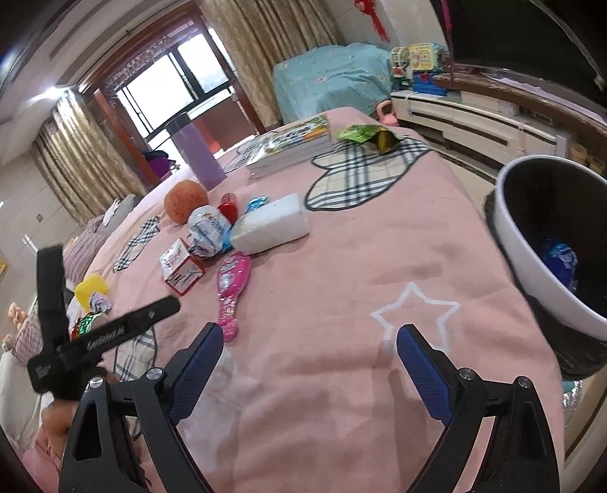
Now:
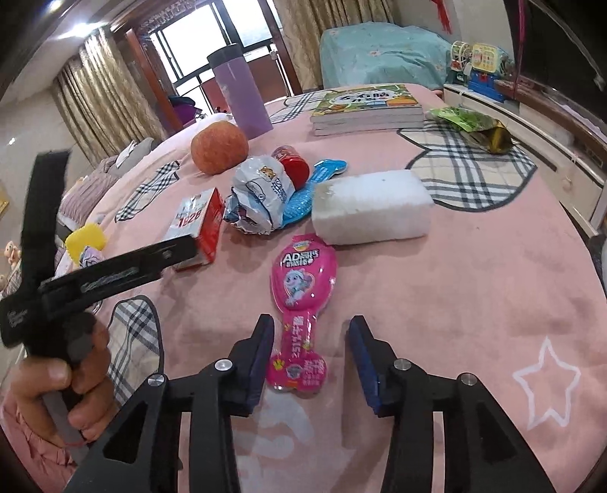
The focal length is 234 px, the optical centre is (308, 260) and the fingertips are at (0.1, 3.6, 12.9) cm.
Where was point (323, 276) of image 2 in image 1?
[240, 274]
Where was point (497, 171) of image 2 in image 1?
[384, 168]
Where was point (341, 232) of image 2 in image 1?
[249, 245]
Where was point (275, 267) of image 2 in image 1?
[217, 275]
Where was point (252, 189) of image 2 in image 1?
[199, 228]
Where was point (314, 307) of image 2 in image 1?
[234, 292]
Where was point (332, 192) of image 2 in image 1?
[244, 222]
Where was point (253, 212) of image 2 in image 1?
[200, 242]
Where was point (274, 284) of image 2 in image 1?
[217, 285]
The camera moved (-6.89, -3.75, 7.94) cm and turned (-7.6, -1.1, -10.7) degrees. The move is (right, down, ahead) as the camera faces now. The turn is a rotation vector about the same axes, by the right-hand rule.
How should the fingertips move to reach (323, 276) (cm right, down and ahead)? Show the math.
In image 1: (240, 274)
Lens distortion: small
Corrected for the turn = (240, 274) rotated by (7.6, 1.1, 10.7) degrees = (246, 231)
Shift in x = 246 − 323 = -77 px
Pixels from centre = 246 − 308 = -62 px
Depth = (focal length × move right − pixels from centre × move ahead) ÷ shift = (234 × (-6.89) − (-62) × 7.94) ÷ (-77) = (-1612.26 − (-492.28)) ÷ (-77) = -1119.98 ÷ (-77) = 14.5 cm
Right of the camera = (x − centre x) × depth ÷ focal length = (323 − 308) × 14.5 ÷ 234 = 0.9 cm
Down from the camera = (y − centre y) × depth ÷ focal length = (276 − 260) × 14.5 ÷ 234 = 1.0 cm
From the fingertips = (right, down, depth) − fingertips = (0.9, 1.0, 14.5) − (0.1, 3.6, 12.9) = (0.8, -2.6, 1.6) cm
If I closed now, would that point be between the fingertips? no
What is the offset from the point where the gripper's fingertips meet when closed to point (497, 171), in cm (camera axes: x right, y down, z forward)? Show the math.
In image 1: (384, 168)
Lens distortion: too large to triangulate
Depth ≈ 16.5 cm
Right of the camera ≈ 19.0 cm
Down from the camera ≈ -9.0 cm
From the fingertips = (right, down, depth) − fingertips = (19.0, -9.0, 16.5) − (0.1, 3.6, 12.9) = (18.9, -12.6, 3.6) cm
If I closed now, would that point be between the fingertips? no
